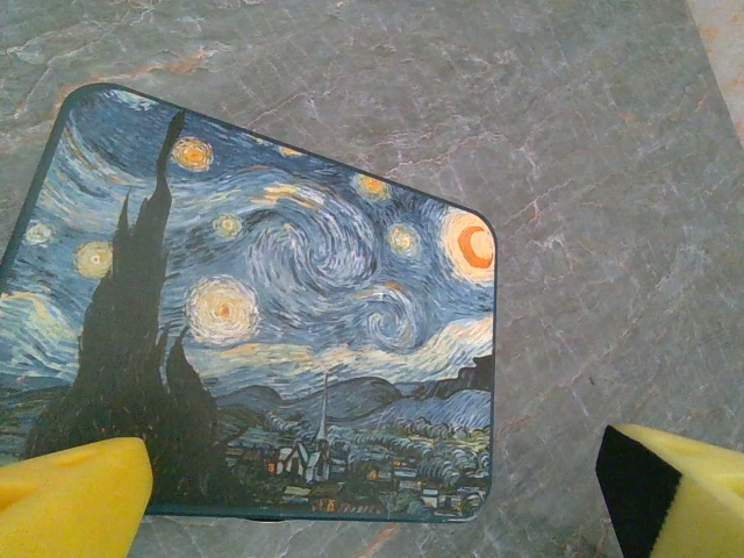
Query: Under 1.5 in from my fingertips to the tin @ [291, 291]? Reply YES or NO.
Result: NO
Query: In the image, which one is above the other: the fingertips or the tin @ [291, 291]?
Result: the tin @ [291, 291]
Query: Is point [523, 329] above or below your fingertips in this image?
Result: above
